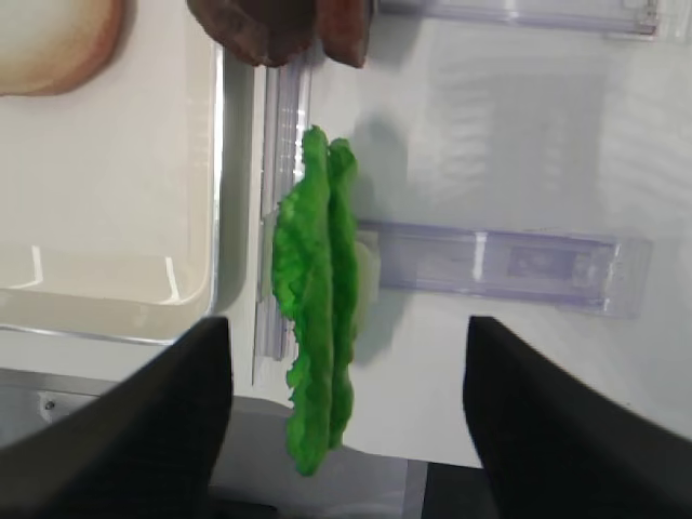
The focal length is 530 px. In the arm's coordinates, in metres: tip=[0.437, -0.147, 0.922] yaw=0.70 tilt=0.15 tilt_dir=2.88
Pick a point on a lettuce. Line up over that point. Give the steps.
Lettuce: at (318, 293)
Going straight down, the gripper lands at: (359, 282)
Gap right in the image ~ -0.010 m
Gap up in the image ~ 0.006 m (measured in the arm's xy plane; from this camera angle, the point appears below the landing spot)
Image right, in the arm's axes = (cos(yaw), sin(yaw)) = (cos(0.70), sin(0.70)) = (0.765, 0.644)
Image up, in the arm's axes = (-sin(yaw), cos(yaw)) = (-0.644, 0.765)
Move = gap right * image right + gap up * image up = -0.010 * (0.765, 0.644) + 0.006 * (-0.644, 0.765) = (-0.012, -0.002) m
Goal = tip + move = (0.437, -0.147) + (-0.012, -0.002) = (0.425, -0.149) m
Distance to move = sqrt((-0.012)**2 + (-0.002)**2) = 0.012 m
Lined up to begin with (within 0.02 m)? 0.012 < 0.02, so yes
